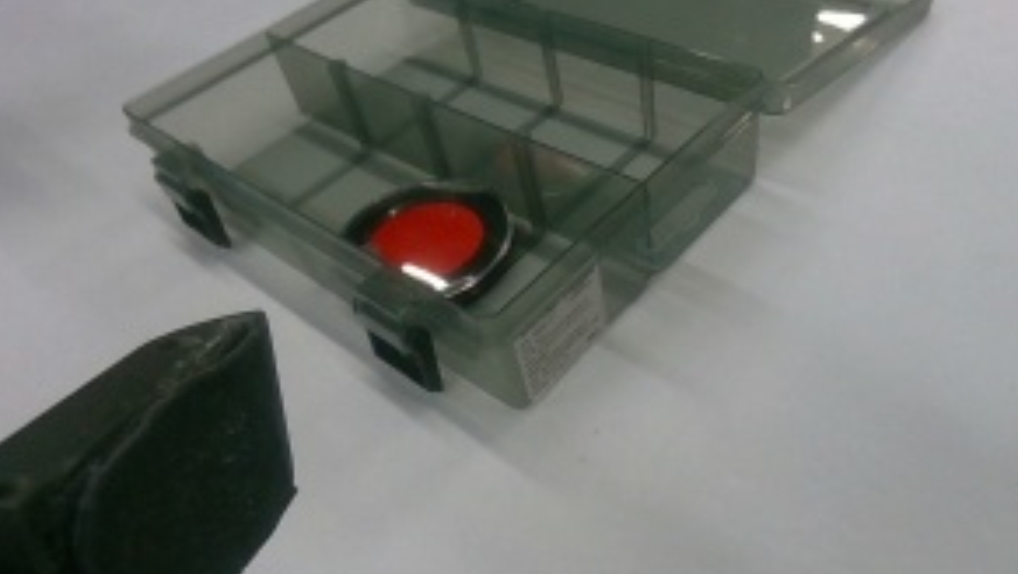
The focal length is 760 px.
Looking at the picture, what's the actual width of the round red disc?
A) 11.1cm
B) 6.6cm
C) 3.9cm
C)

How far away from the viewer does the round red disc sit?
A) 5.3cm
B) 25.8cm
C) 9.0cm
D) 15.3cm
B)

